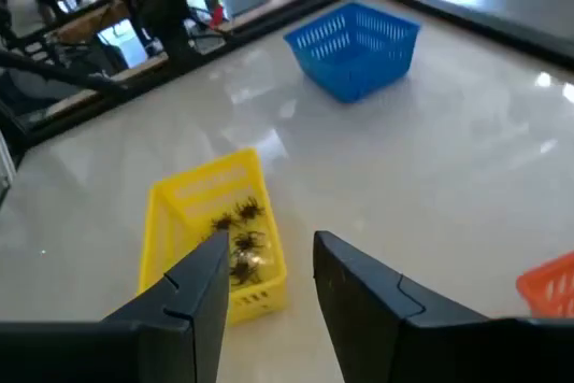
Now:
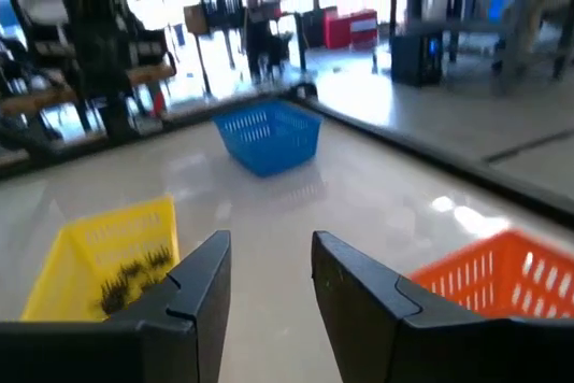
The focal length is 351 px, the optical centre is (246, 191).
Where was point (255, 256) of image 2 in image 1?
[349, 206]
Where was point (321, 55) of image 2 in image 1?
out of view
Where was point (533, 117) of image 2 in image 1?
out of view
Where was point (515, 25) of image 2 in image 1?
out of view
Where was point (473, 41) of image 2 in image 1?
out of view
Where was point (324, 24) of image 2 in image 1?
out of view
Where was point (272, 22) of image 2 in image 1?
out of view
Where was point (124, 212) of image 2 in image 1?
[208, 166]
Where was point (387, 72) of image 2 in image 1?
out of view
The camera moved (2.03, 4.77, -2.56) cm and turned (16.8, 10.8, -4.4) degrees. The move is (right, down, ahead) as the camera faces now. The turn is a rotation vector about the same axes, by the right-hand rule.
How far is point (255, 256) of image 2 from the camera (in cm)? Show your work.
In image 1: (349, 206)
Lens distortion: small
With the camera's turn undone = (349, 206) rotated by (-16.8, -10.8, 4.4) degrees = (278, 317)
Shift in y = 317 - 256 = 61 px
Pixels from centre = 317 - 191 = 126 px
Depth = (focal length * move down - pixels from centre * move ahead) / shift = (351 * 4.77 - 126 * (-2.56)) / 61 = (1674.27 - (-322.56)) / 61 = 1996.83 / 61 = 32.7 cm
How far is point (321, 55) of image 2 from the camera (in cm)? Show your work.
In image 1: out of view, so can't triangulate
Estimated depth: about 342.3 cm
